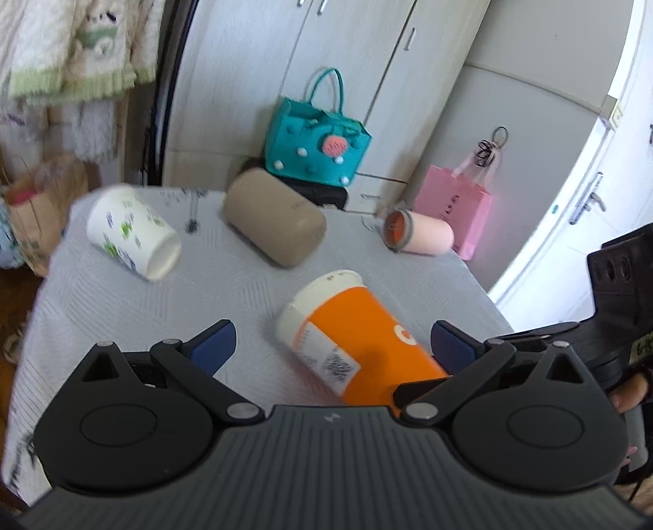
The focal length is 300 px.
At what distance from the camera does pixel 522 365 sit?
80mm

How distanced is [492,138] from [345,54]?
1.991ft

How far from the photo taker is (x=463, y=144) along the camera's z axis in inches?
43.00

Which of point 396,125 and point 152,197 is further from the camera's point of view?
point 396,125

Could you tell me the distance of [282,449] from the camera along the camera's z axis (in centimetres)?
4.8

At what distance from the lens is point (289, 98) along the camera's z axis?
906mm

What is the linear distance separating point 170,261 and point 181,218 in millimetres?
89

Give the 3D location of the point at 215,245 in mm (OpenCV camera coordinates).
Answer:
(-129, -8, 324)

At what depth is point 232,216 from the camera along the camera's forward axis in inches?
13.11

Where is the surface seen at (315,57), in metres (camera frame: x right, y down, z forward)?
(-0.048, -0.630, 0.839)

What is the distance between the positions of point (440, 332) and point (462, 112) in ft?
4.084

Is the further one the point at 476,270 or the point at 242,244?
the point at 476,270

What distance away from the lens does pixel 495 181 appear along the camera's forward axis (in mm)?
948

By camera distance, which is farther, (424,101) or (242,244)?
(424,101)

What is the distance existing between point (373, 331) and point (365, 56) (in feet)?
3.301

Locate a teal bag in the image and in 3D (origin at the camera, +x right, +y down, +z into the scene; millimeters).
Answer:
(318, 143), at (-34, -317, 844)

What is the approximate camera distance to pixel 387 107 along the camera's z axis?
1.060m

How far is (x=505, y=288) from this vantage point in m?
0.957
